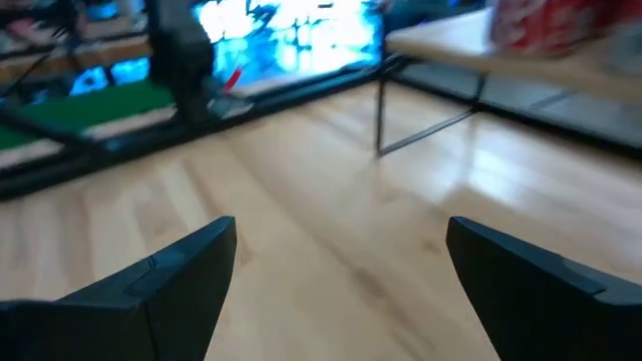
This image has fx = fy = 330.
The spot at column 96, row 134 appears at a camera distance of 0.543m.
In the depth comparison of the spot at column 234, row 115 and the spot at column 40, row 129, the closer one is the spot at column 40, row 129.
Measured from the camera, the spot at column 270, row 138 is 0.490m away.
The depth of the spot at column 104, row 216 is 0.367m.
The depth at the spot at column 473, row 22 is 0.355m.
